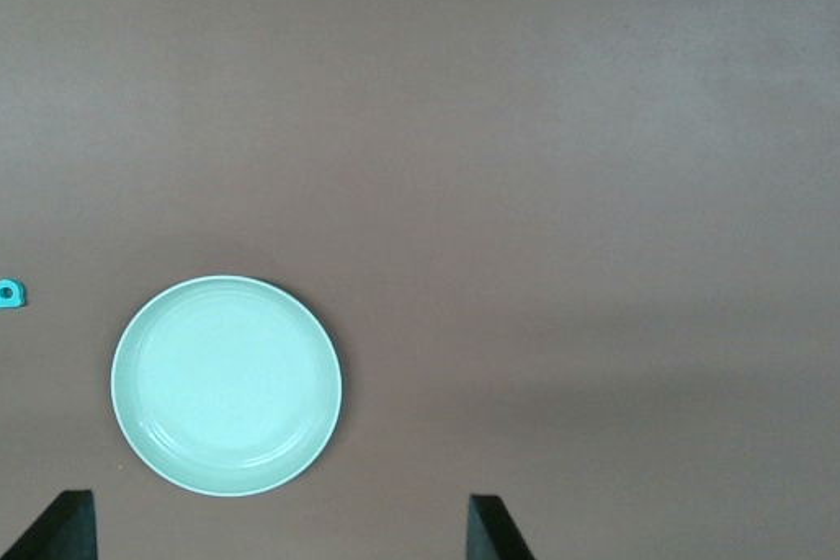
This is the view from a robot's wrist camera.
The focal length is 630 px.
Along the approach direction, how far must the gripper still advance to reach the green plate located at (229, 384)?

~16 in

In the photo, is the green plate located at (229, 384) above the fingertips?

yes

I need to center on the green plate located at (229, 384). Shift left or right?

left

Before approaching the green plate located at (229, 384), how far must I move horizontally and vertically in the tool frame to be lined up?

left 3 in; down 3 in

